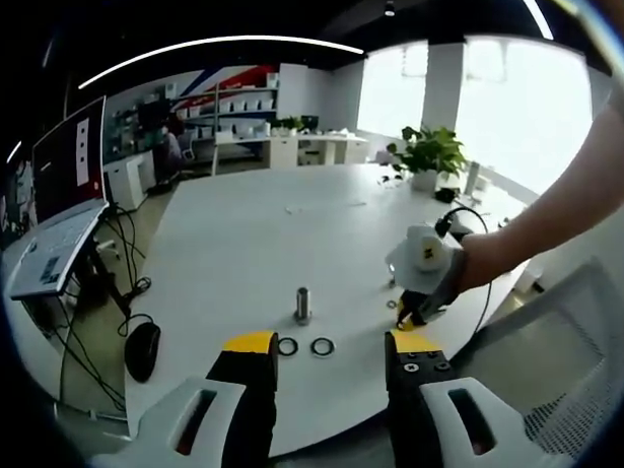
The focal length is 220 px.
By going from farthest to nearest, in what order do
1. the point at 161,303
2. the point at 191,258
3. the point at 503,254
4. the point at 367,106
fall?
the point at 367,106
the point at 191,258
the point at 161,303
the point at 503,254

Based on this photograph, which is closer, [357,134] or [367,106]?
[367,106]

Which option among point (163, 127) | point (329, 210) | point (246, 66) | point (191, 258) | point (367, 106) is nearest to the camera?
point (191, 258)

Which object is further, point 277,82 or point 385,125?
point 277,82

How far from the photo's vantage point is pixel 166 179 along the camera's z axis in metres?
3.425

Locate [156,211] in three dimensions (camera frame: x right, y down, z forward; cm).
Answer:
(-229.4, -33.6, 255.9)

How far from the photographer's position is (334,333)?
31.6cm

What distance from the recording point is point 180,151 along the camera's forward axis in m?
3.486

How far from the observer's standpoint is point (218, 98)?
436.8cm

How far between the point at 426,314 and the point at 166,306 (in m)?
0.448

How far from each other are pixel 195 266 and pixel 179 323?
0.530 ft

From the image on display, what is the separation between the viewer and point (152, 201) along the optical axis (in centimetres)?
290.6

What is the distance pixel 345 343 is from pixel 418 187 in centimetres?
98.1

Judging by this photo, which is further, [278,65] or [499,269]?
[278,65]

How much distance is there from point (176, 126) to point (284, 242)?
580.6 cm

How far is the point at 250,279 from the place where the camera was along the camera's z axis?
0.418 meters

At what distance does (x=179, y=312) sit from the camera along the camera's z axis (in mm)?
326

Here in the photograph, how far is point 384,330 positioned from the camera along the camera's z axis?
12.55 inches

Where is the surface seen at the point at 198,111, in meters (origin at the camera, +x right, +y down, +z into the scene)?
(-2.996, -3.159, 4.351)

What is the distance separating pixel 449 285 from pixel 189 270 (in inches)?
19.34

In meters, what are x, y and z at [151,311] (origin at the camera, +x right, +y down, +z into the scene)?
(-0.316, 0.146, 0.313)

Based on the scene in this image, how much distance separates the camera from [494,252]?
0.582 ft

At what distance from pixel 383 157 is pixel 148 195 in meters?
4.265
